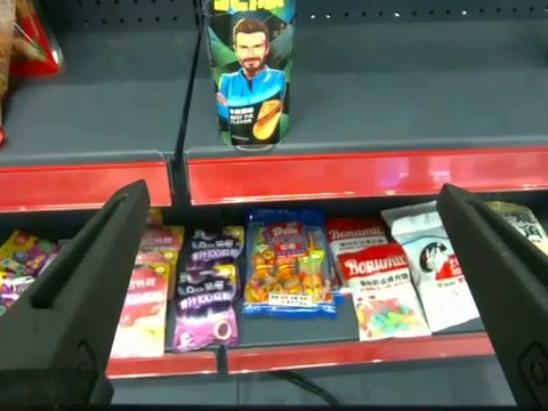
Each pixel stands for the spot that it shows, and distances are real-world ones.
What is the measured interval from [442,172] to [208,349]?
47.3 cm

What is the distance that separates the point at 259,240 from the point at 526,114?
487 mm

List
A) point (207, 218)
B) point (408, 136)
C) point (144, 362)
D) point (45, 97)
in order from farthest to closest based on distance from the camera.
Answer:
point (207, 218), point (144, 362), point (45, 97), point (408, 136)

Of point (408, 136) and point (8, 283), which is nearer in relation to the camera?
point (408, 136)

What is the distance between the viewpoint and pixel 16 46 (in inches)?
16.75

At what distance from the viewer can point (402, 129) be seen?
0.35m

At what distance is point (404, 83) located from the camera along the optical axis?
0.42m

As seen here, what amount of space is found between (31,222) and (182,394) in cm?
54.7

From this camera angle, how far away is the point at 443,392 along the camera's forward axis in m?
0.97

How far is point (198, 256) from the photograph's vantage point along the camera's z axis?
74.6cm

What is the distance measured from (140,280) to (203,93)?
40.6 centimetres

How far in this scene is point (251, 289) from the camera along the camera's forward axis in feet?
2.21

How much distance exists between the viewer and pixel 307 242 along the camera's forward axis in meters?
0.74

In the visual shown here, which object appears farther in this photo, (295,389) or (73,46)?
(295,389)

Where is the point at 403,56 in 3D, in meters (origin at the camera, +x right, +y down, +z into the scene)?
(0.161, -0.185, 0.476)

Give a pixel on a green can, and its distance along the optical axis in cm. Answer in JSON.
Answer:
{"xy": [249, 69], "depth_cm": 27.9}

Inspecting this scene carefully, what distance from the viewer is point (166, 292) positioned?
67.2 centimetres

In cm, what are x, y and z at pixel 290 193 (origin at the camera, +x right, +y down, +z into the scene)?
(1.5, -1.0, 33.9)
